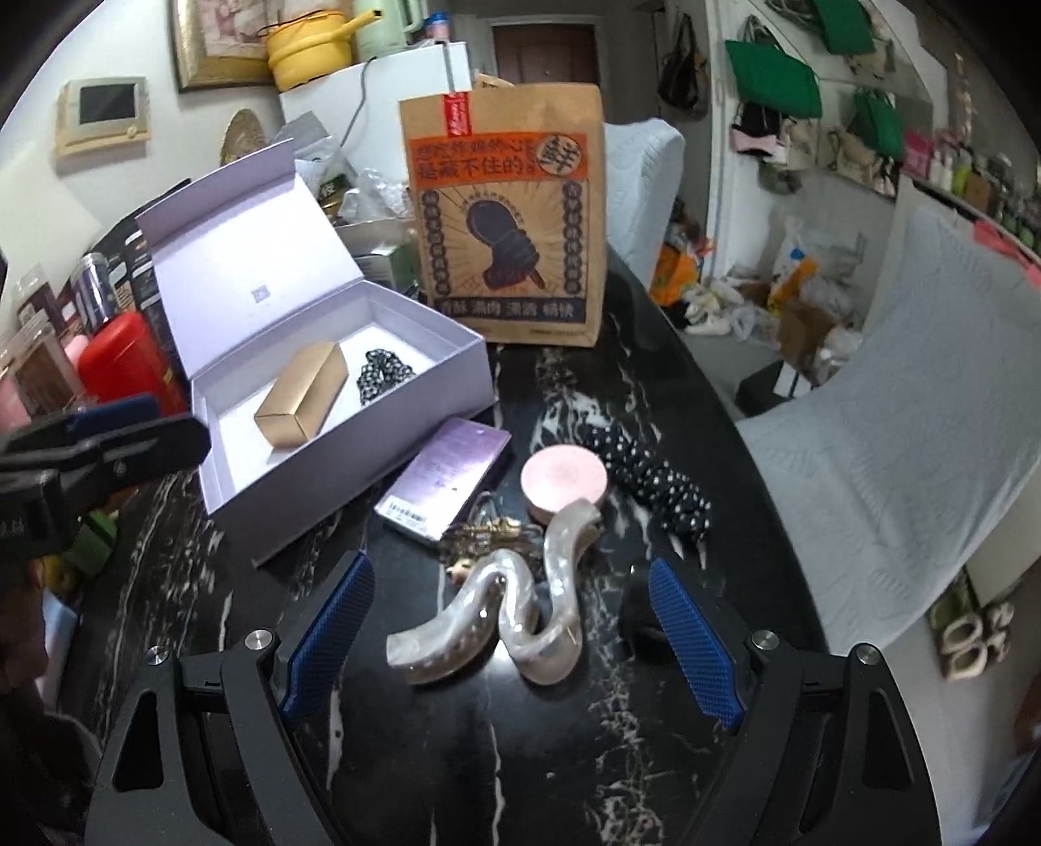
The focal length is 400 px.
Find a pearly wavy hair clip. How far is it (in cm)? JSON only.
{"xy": [501, 611], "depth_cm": 16.5}
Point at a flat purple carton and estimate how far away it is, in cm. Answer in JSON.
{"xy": [443, 476], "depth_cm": 24.6}
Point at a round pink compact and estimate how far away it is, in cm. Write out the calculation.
Pixel: (564, 481)
Opposite edges: (523, 494), (604, 466)
Size in the image = √((604 − 523)² + (494 − 466)²) = 86 px
Real size ≈ 5.0 cm
Distance from the camera = focal length × real size / size in the image = 400 × 5.0 / 86 = 23.3 cm
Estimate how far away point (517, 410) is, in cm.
30.5
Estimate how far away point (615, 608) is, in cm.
19.3
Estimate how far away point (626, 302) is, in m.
0.412
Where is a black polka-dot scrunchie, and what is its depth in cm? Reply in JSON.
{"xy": [658, 484], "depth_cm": 22.0}
